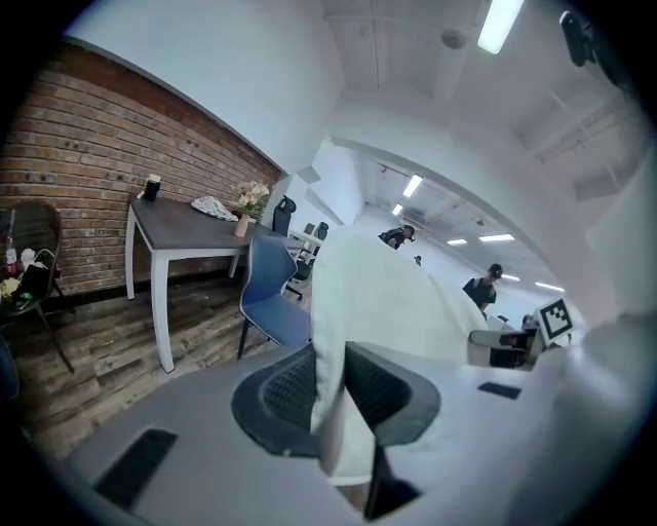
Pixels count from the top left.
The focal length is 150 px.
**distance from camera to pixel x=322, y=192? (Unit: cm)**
277.4 cm

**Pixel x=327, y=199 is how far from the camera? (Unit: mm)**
3155 mm

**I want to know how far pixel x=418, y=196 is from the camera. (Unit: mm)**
4381 mm

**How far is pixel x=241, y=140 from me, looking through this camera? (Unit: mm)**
1069 mm

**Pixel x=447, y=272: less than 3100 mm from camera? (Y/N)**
N

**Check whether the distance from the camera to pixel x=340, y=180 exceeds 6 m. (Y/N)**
N

